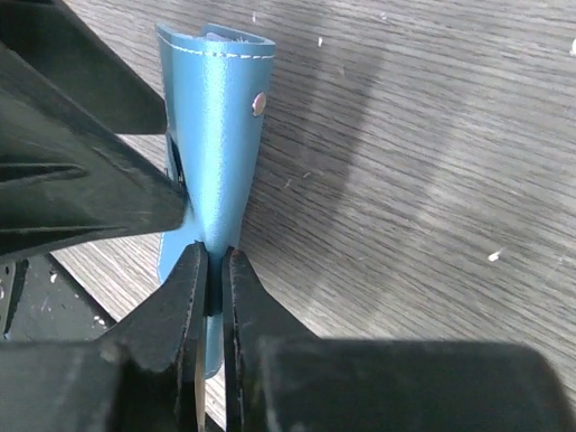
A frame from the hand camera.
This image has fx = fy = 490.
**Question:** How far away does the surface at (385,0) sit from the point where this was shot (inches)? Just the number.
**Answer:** 6.5

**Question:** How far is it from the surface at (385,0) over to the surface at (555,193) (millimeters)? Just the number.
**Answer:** 81

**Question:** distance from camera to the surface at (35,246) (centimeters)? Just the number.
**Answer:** 12.7

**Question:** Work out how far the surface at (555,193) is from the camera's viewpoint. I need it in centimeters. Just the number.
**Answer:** 14.3

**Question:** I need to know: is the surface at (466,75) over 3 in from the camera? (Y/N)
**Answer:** Y.

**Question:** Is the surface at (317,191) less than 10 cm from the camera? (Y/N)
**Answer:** N.

